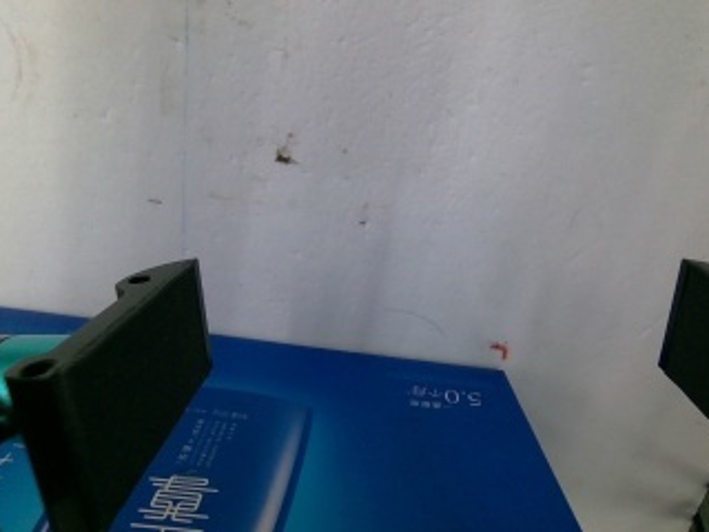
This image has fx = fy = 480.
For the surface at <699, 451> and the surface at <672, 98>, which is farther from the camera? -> The surface at <699, 451>.
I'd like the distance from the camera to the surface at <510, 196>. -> Approx. 0.207 meters.
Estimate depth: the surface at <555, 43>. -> Approx. 0.187 meters.
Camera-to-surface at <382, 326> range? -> Approx. 0.229 meters.
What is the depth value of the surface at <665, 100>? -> Approx. 0.194 meters.
